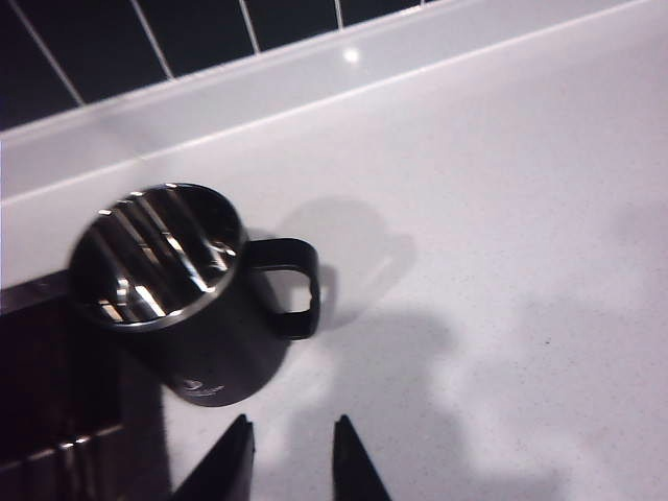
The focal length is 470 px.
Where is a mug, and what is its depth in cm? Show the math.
Pixel: (165, 279)
Opposite edges: (96, 217), (286, 349)
Size in pixels = sqrt((286 - 96)**2 + (349 - 217)**2) = 231 px
Actual size ~ 13.2 cm
Depth = focal length * actual size / size in pixels = 470 * 13.2 / 231 = 26.9 cm
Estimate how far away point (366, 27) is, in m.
0.42
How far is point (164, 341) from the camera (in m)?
0.21
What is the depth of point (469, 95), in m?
0.43
